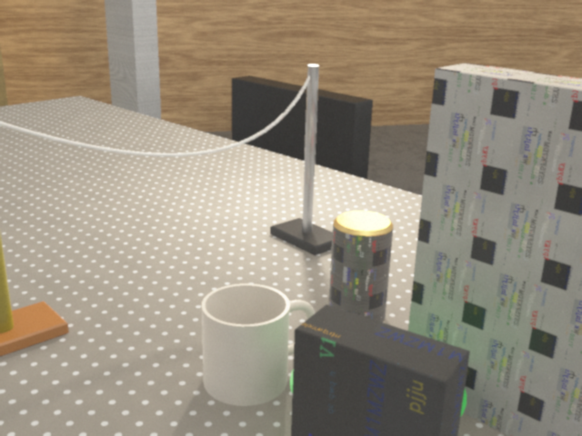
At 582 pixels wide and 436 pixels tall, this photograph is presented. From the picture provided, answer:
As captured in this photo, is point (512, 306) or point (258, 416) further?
point (258, 416)

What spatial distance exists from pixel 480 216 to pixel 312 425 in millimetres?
239

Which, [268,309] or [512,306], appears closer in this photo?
[512,306]

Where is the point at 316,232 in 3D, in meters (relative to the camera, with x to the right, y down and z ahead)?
(0.036, 0.022, 0.976)

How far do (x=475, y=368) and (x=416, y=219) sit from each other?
0.501 metres

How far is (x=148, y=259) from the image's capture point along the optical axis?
912 mm

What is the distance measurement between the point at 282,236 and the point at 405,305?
0.241 m

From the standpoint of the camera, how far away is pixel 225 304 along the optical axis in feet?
2.179

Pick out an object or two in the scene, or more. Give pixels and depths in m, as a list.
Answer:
- mug (246,350): 0.600 m
- can (361,263): 0.718 m

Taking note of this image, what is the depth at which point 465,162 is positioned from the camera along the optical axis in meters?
0.553

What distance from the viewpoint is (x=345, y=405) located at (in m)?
0.397

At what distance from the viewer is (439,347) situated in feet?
1.264

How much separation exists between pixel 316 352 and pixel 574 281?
236 mm

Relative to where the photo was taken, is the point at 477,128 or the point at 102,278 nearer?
the point at 477,128

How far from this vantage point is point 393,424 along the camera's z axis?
1.252 ft

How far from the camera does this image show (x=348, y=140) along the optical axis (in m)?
2.748

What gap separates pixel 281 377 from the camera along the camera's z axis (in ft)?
2.079

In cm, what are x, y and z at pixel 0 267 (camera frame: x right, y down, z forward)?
(-29.4, 5.0, 67.7)
